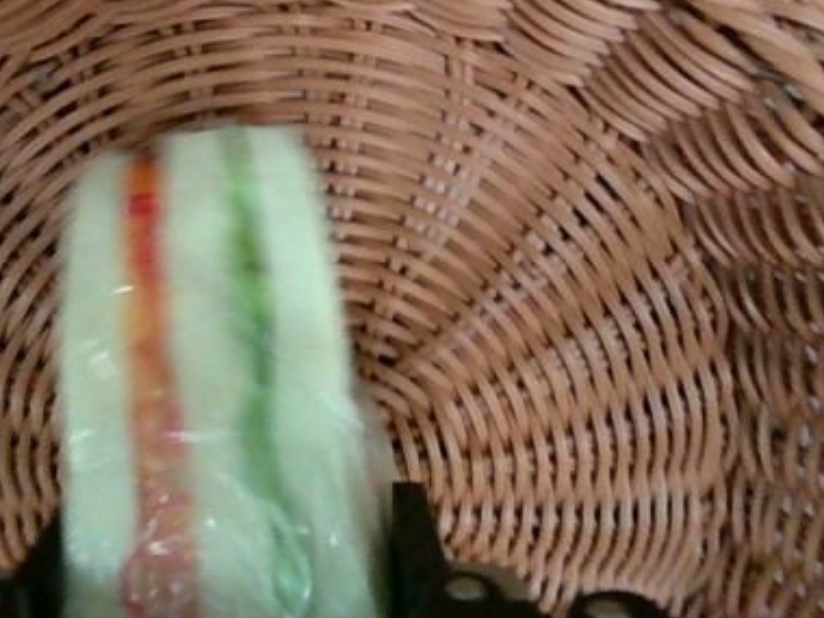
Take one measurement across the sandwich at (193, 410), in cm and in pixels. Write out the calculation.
Actual size ≈ 5.1 cm
Edge pixels: (60, 409), (372, 413)
Size in pixels = √((372 − 60)² + (413 − 409)²) = 312 px
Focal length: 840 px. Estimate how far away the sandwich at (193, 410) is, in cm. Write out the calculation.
Depth = focal length × actual size / size in pixels = 840 × 5.1 / 312 = 13.7 cm
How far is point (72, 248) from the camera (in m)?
0.15
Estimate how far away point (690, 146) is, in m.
0.17
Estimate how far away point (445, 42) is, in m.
0.18
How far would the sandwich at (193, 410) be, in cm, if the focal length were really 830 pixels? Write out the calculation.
Depth = focal length × actual size / size in pixels = 830 × 5.1 / 312 = 13.6 cm
